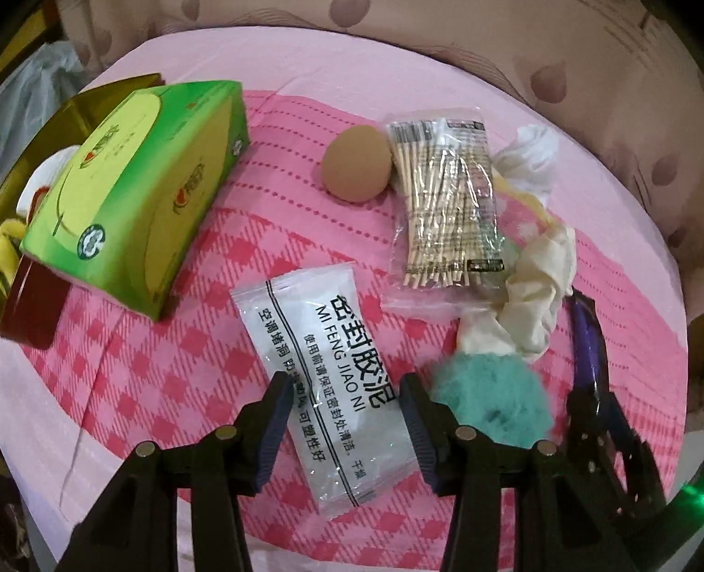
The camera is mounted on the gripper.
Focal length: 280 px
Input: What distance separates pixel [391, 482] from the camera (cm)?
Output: about 11.2 centimeters
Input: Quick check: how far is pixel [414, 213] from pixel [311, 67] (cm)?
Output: about 22.2 centimeters
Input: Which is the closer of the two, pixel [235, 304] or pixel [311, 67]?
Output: pixel [235, 304]
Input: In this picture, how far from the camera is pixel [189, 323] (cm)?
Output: about 12.8 centimeters
